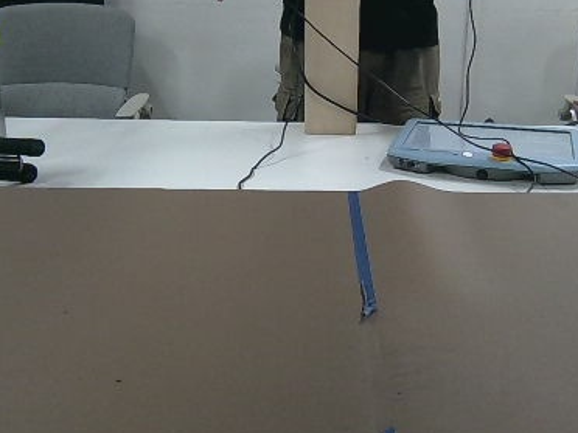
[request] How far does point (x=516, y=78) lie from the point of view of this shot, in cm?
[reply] 256.9 cm
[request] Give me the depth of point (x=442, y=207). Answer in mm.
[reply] 656 mm
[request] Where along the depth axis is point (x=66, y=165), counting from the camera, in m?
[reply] 1.123 m
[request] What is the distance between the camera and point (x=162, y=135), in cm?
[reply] 129.3 cm
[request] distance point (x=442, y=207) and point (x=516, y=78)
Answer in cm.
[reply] 209.3 cm
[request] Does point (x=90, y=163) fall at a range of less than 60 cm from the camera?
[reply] No
